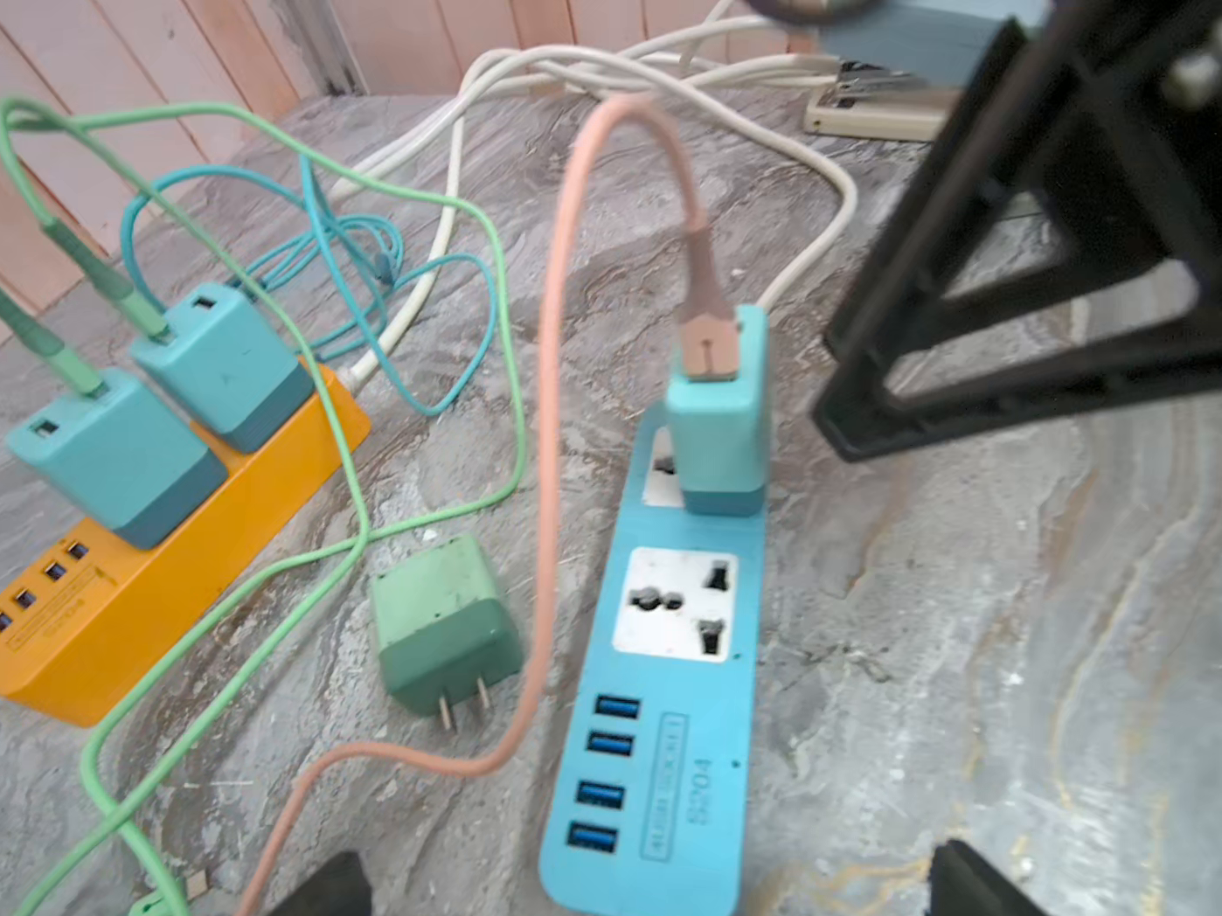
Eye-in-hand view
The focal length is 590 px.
Query: Tell me the width of the loose green adapter located at (443, 625) in the real world.
Result: I'd say 4.1 centimeters.
Query: What is the true 3D distance from the loose green adapter located at (443, 625) to the orange power strip located at (125, 608)?
Result: Somewhere around 12.2 centimeters.
